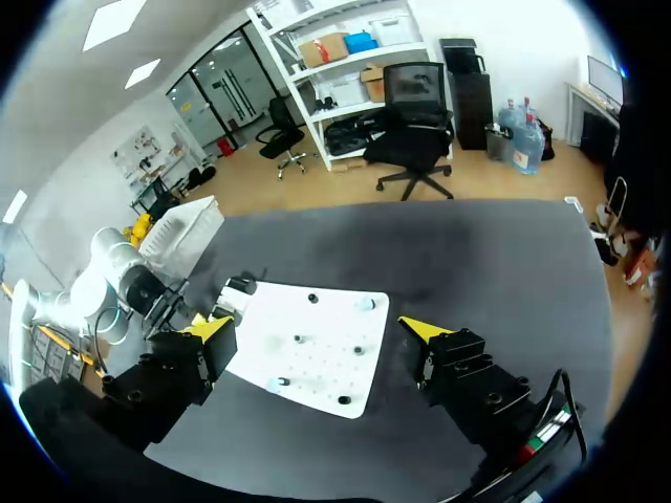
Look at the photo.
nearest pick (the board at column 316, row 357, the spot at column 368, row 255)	The board at column 316, row 357.
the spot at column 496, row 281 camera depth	22 cm.
